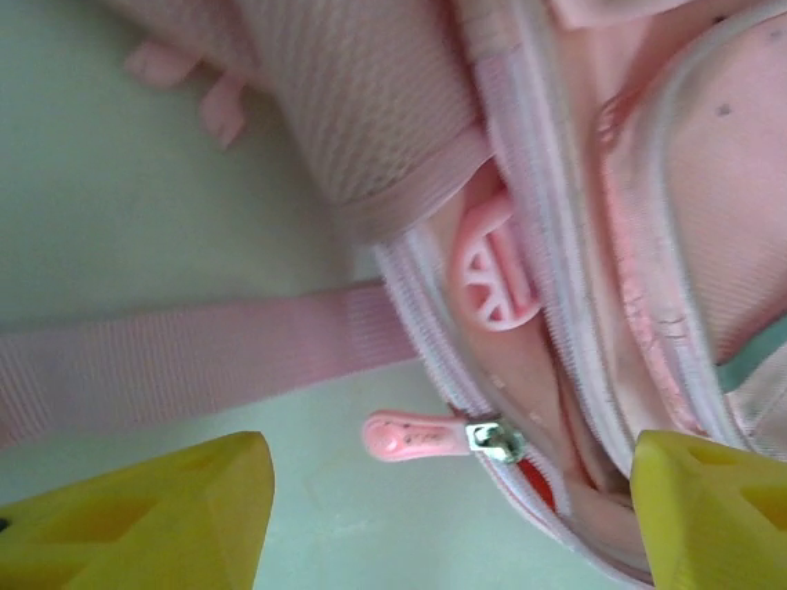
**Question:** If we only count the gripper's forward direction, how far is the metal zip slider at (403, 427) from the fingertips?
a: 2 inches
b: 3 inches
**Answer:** a

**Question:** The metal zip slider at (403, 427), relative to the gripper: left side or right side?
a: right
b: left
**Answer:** b

